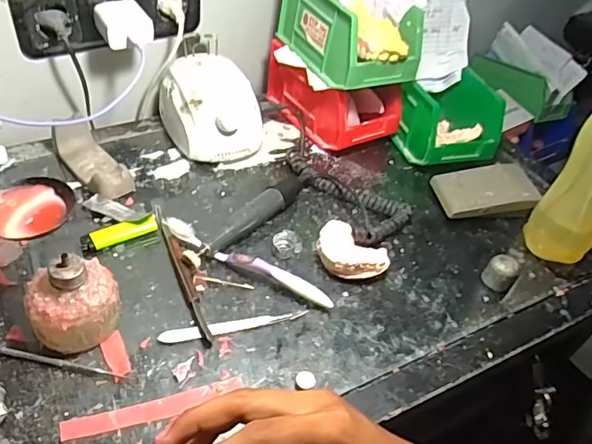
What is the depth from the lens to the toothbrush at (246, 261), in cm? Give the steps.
Opposite edges: (163, 223), (333, 304)
Physical size across the view ≈ 18.7 cm
Size in the image = √((333 − 163)² + (304 − 223)²) = 188 px
Focal length ≈ 510 px
Distance = focal length × physical size ÷ size in the image = 510 × 18.7 ÷ 188 = 50.7 cm
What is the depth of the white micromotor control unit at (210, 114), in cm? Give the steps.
Opposite edges: (210, 53), (210, 163)
Physical size across the view ≈ 13.9 cm
Size in the image = 163 − 53 = 110 px
Distance = focal length × physical size ÷ size in the image = 510 × 13.9 ÷ 110 = 64.4 cm
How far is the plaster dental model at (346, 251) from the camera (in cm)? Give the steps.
Opposite edges: (320, 230), (385, 272)
Physical size across the view ≈ 8.0 cm
Size in the image = √((385 − 320)² + (272 − 230)²) = 77 px
Distance = focal length × physical size ÷ size in the image = 510 × 8.0 ÷ 77 = 53.0 cm
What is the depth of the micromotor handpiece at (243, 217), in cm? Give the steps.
Opposite edges: (202, 248), (302, 183)
Physical size across the view ≈ 12.7 cm
Size in the image = √((302 − 202)² + (248 − 183)²) = 119 px
Distance = focal length × physical size ÷ size in the image = 510 × 12.7 ÷ 119 = 54.4 cm
